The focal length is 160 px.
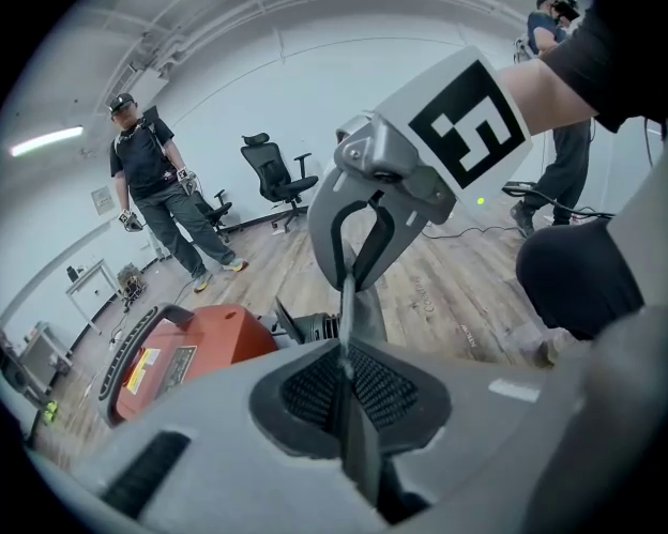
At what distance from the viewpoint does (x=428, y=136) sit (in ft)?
0.219

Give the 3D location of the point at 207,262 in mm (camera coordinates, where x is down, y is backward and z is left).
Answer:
(-46, -1732, 1598)

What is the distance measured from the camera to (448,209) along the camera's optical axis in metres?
0.116

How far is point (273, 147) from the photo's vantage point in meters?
1.813

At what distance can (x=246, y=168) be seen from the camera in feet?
7.002

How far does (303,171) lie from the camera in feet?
6.420

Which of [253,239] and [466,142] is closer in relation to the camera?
[466,142]

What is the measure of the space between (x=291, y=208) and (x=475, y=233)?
7.916 ft

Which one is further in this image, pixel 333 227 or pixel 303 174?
pixel 303 174

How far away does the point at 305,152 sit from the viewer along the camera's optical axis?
6.437 ft

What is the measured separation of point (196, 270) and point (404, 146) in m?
1.712

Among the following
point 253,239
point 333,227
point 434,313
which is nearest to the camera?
point 333,227

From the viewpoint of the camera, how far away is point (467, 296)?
0.564 meters

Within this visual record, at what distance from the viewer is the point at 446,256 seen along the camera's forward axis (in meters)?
0.813

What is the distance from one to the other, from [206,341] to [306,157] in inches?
98.73

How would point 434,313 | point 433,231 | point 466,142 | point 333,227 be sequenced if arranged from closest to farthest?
point 466,142, point 333,227, point 434,313, point 433,231

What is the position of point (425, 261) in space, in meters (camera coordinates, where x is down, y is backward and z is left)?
(-0.028, -0.833, -0.515)

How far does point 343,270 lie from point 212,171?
11.026ft

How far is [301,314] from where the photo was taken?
76.1 centimetres

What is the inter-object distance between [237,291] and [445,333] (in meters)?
1.225

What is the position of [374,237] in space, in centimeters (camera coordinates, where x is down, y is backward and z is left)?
(-3.1, -16.0, -4.1)

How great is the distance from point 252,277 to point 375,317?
1190 millimetres

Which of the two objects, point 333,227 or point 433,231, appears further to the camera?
point 433,231
